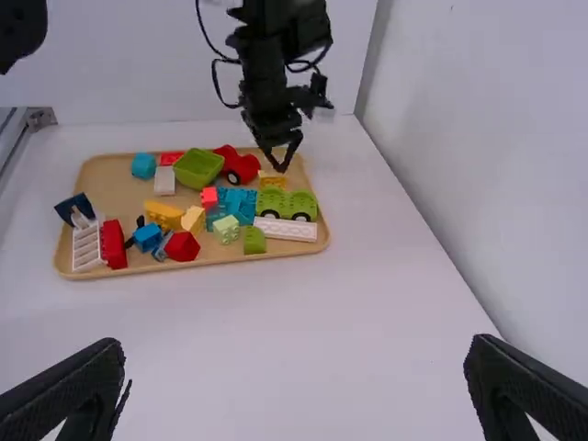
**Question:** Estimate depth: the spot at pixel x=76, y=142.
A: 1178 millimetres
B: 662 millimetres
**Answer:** B

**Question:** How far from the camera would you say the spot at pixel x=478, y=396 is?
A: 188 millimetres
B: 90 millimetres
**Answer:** B

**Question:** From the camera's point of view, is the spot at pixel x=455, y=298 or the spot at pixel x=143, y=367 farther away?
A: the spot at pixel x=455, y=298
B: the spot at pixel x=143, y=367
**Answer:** A

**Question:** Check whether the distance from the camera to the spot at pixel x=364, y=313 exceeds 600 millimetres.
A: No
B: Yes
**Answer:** A

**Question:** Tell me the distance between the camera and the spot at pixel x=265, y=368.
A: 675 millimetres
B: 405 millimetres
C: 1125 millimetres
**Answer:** B

